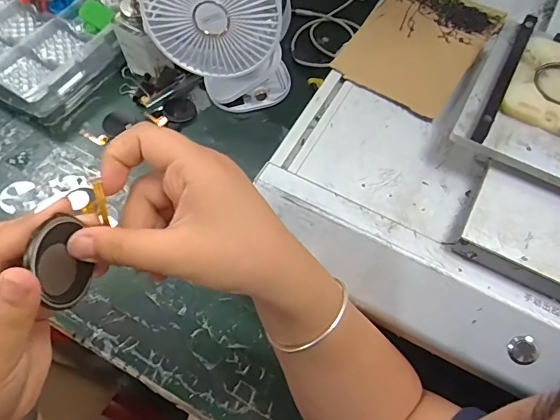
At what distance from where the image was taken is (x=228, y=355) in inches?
18.18

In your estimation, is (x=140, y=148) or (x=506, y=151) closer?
(x=140, y=148)

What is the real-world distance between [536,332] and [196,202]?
26.2 centimetres

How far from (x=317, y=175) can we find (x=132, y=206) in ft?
0.563

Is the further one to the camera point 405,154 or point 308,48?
point 308,48

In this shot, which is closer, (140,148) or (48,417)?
(140,148)

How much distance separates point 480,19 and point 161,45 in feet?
1.118

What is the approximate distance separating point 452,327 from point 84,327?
358mm

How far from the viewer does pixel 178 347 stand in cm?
46.7

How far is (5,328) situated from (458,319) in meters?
0.289

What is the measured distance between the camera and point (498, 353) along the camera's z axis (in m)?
0.331

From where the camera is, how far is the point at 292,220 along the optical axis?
37.6 centimetres

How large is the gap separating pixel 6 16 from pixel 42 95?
0.164m

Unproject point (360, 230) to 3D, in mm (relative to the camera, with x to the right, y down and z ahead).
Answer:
(65, 16, 363)

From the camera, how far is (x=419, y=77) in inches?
16.48

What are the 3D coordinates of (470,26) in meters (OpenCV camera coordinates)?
(0.189, -0.183, 0.445)

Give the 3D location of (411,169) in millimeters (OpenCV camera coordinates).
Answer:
(112, -35, 383)

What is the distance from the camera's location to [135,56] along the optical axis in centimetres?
60.2

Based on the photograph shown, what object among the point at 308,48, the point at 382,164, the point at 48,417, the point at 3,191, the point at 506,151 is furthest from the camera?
the point at 48,417

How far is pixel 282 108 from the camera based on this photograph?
60.8 centimetres

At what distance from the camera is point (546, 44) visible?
1.208ft

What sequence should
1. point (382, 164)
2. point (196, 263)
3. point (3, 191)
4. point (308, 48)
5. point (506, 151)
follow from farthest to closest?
point (308, 48)
point (3, 191)
point (382, 164)
point (506, 151)
point (196, 263)

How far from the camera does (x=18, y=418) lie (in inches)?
10.14
